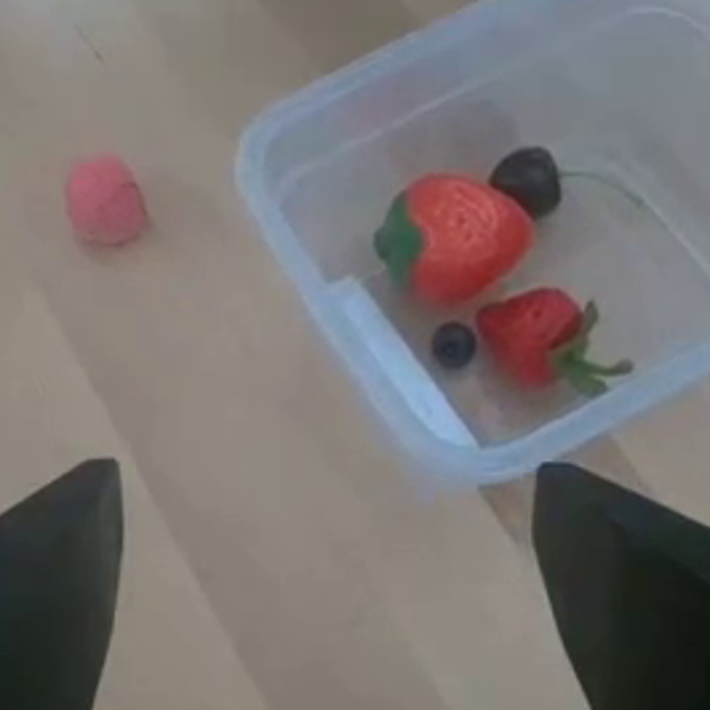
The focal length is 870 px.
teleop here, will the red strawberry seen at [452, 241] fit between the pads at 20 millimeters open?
Nope.
